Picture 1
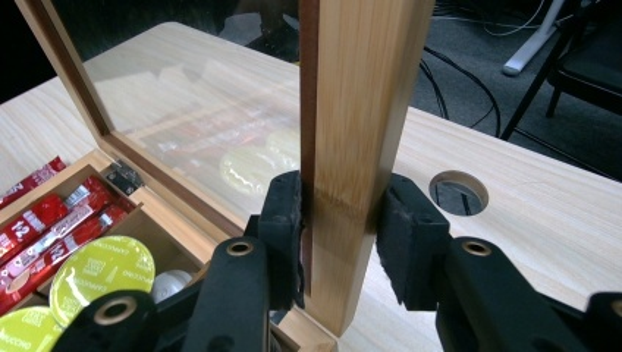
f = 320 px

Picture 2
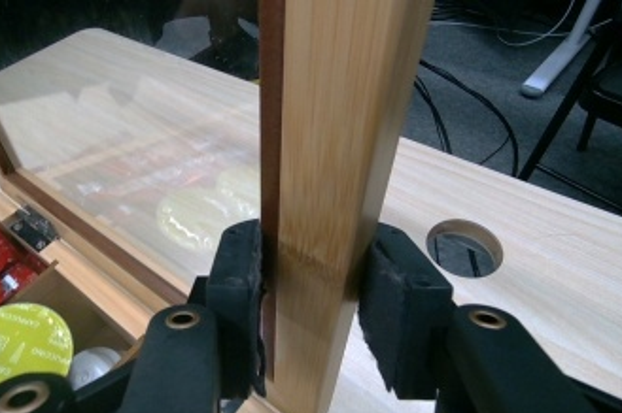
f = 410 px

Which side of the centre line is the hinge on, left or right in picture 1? left
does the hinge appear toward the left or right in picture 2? left
